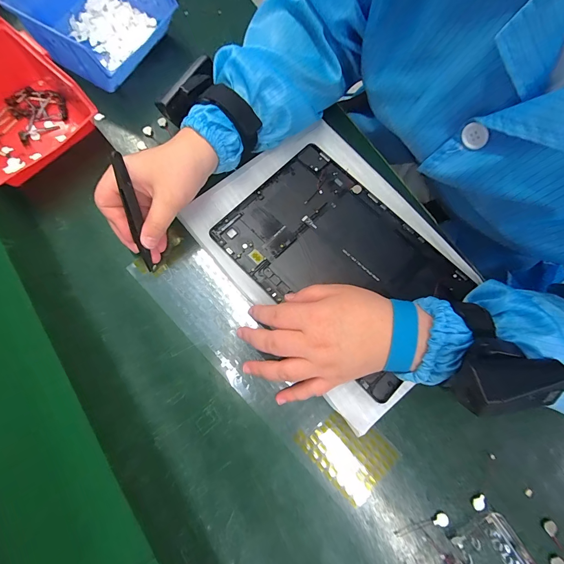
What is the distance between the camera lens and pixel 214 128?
0.288 metres

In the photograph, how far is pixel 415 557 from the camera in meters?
0.269

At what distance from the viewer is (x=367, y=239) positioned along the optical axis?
1.099 feet

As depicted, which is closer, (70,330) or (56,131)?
(70,330)

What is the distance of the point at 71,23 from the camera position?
38.5 centimetres

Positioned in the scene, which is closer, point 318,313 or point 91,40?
point 318,313

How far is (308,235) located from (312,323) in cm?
11.1

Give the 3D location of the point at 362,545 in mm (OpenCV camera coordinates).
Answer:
(69, 226, 272)

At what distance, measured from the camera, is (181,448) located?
285 mm

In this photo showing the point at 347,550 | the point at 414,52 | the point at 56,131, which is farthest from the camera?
the point at 56,131

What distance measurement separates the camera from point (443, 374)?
0.246 meters

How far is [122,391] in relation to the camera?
0.293 metres

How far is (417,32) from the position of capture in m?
0.232

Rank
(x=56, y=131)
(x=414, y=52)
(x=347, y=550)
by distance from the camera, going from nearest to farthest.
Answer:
(x=414, y=52) < (x=347, y=550) < (x=56, y=131)

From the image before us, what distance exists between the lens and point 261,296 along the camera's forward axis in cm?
31.1

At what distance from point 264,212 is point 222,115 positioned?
99mm

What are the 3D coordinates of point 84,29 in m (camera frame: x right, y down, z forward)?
(-0.242, -0.310, 0.389)

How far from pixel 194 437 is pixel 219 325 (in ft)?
0.336

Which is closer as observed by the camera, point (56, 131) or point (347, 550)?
point (347, 550)

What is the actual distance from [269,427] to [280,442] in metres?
0.016

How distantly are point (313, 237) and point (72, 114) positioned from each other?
311mm

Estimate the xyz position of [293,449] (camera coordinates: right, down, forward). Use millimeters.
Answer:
(11, 153, 289)

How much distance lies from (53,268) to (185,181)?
0.547 feet
